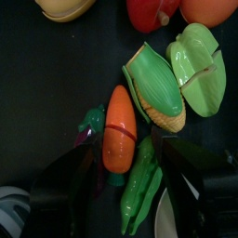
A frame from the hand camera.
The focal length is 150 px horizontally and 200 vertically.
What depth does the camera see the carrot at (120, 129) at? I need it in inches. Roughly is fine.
6 inches
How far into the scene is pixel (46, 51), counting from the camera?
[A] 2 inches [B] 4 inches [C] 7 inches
C
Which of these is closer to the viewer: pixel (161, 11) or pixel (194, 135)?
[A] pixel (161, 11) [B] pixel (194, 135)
A
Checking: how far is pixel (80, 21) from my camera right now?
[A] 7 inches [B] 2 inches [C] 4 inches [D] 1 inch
A
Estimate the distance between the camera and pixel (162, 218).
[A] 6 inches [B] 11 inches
A
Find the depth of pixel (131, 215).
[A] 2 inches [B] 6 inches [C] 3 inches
B
